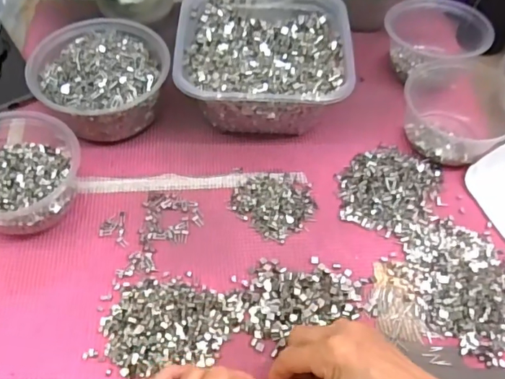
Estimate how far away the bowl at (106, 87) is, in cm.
50.7
